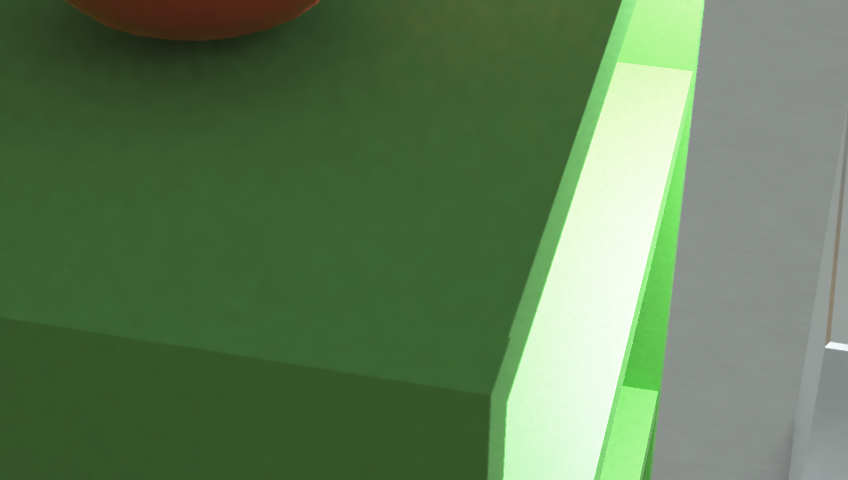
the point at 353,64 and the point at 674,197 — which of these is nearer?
the point at 353,64

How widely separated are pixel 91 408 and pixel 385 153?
72mm

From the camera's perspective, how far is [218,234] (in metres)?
0.292

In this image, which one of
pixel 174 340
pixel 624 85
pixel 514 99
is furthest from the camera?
pixel 624 85

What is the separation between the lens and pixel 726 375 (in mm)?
2378

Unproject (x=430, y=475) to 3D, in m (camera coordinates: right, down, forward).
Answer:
(0.001, 0.036, 0.268)

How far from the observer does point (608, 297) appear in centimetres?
54.6

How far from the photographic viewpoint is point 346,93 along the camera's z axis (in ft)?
1.093

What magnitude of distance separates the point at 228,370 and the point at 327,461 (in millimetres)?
21

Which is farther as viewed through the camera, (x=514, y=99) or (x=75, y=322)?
(x=514, y=99)

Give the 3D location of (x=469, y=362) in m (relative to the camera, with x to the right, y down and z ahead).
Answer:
(0.007, 0.018, 0.263)

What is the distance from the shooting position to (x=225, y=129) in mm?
321

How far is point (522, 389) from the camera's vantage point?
507mm

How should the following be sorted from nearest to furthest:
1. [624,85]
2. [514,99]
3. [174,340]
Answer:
1. [174,340]
2. [514,99]
3. [624,85]

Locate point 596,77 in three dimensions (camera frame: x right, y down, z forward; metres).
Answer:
(0.033, -0.031, 0.341)

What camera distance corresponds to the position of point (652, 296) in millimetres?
730

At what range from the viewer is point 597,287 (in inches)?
21.67

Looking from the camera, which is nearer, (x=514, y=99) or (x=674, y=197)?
(x=514, y=99)

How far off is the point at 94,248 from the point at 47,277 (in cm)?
1.1

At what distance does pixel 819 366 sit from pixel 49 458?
58.10 inches

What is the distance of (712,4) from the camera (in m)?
3.327

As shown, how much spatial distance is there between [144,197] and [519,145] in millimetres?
67

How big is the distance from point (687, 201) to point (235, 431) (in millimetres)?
2512
